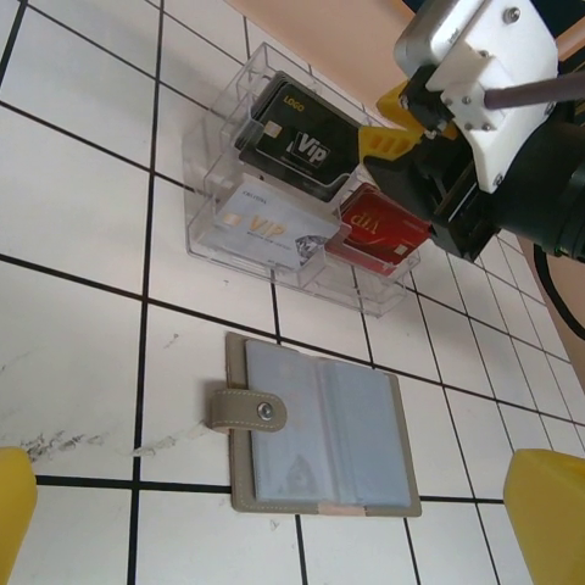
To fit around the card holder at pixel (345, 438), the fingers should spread 10.2 cm.
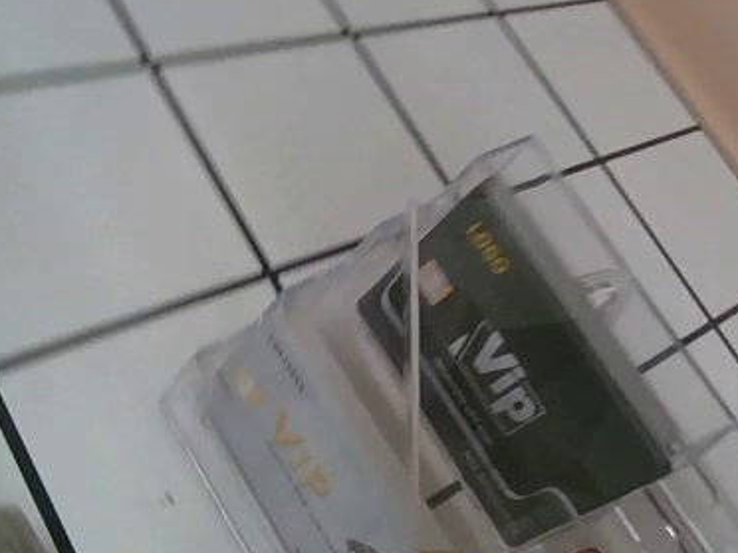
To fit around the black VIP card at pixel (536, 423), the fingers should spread 5.4 cm.
